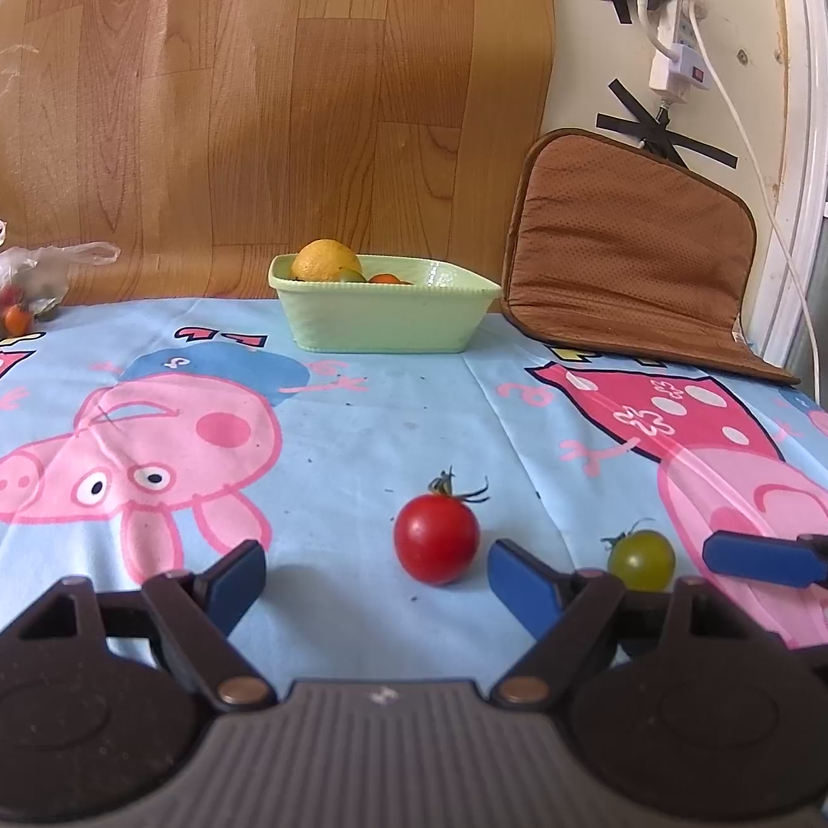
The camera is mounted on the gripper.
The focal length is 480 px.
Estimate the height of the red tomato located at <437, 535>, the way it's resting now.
I'd say 1.0 inches.
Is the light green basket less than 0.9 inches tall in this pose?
no
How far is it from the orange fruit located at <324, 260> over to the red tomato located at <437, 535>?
The distance is about 11.4 inches.
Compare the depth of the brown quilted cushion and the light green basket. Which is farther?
The brown quilted cushion is the more distant one.
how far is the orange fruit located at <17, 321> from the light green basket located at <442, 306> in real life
Best guess: 15.5 inches.
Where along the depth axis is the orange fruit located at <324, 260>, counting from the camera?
Looks like 14.5 inches.
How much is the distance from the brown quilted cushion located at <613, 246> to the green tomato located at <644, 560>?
Just about 18.1 inches.
